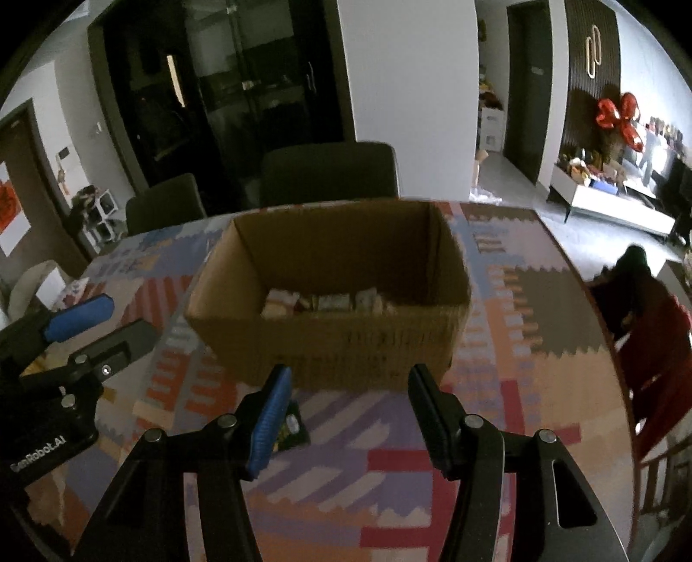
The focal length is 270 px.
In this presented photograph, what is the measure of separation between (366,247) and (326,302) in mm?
102

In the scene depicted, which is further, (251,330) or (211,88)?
(211,88)

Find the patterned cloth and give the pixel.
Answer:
[519, 355]

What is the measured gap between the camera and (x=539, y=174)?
189.7 cm

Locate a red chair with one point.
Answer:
(658, 346)

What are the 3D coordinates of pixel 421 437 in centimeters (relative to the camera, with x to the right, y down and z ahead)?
(7.5, 14.7, 24.6)

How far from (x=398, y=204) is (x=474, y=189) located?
5.154 feet

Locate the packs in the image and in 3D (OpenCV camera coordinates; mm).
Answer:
(329,302), at (-29, 6, 366)

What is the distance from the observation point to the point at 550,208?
1.781 m

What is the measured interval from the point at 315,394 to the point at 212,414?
0.140 meters

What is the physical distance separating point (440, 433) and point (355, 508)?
212 mm

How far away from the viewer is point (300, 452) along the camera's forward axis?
0.816 ft

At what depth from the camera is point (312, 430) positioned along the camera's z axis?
265 mm

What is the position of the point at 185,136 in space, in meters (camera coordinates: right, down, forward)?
(-1.063, -1.041, 1.245)

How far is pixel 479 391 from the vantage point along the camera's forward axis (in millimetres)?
268

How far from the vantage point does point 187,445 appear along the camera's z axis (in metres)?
0.061

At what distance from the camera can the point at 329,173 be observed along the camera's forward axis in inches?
23.62

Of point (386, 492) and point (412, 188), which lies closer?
point (386, 492)

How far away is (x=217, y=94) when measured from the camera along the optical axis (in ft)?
3.233
